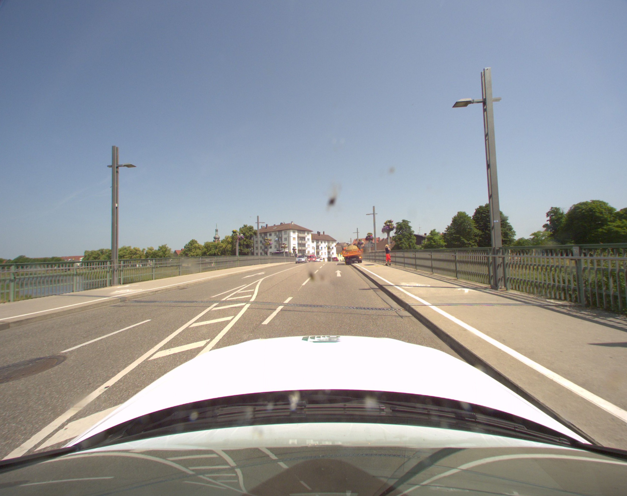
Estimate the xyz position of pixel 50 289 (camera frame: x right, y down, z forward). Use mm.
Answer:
(-10280, 1629, 9035)

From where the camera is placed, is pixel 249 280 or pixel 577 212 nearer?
pixel 249 280

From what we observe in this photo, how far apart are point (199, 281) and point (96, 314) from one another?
22.2 ft

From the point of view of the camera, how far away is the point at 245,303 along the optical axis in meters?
7.03

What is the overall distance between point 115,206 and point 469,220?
8023cm

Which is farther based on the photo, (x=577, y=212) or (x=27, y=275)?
(x=577, y=212)

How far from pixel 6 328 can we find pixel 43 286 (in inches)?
179

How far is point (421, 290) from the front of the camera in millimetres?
7742

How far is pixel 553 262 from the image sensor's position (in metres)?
5.46

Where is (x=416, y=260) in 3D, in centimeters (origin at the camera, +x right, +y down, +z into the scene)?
(618, 87, 1468)

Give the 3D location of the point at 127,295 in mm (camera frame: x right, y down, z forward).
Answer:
(-7207, 1835, 8877)

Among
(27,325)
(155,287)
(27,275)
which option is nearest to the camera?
(27,325)

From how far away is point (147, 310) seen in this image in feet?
22.0

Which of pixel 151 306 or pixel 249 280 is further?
pixel 249 280

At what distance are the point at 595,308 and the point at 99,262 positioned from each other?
1704 cm

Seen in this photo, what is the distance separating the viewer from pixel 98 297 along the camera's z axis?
8.76m

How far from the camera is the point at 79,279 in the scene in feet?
33.1

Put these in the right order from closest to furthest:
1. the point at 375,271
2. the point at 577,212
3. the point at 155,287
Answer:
the point at 155,287 → the point at 375,271 → the point at 577,212

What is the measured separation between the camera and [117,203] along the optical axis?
11.9m

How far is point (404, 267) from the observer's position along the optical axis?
17905mm

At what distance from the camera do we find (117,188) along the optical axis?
11963mm

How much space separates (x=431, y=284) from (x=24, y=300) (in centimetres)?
1495

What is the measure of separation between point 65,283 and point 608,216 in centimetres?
11499
